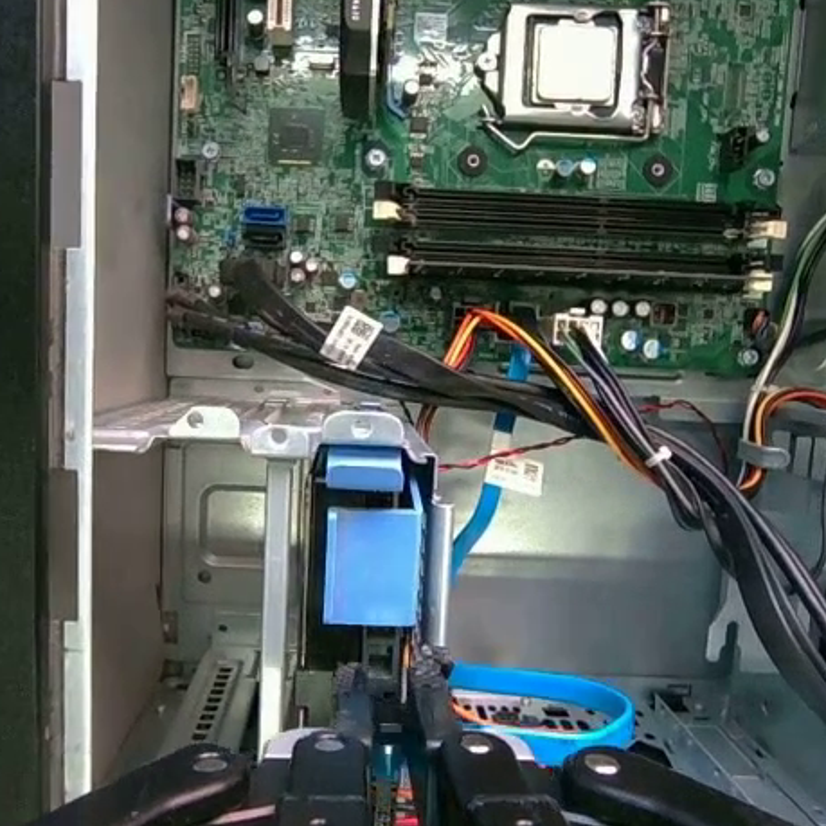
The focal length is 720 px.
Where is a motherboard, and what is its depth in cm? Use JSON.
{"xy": [549, 152], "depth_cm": 28.5}
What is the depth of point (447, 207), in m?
0.281
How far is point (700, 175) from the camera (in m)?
0.286
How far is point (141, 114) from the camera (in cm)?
25.1
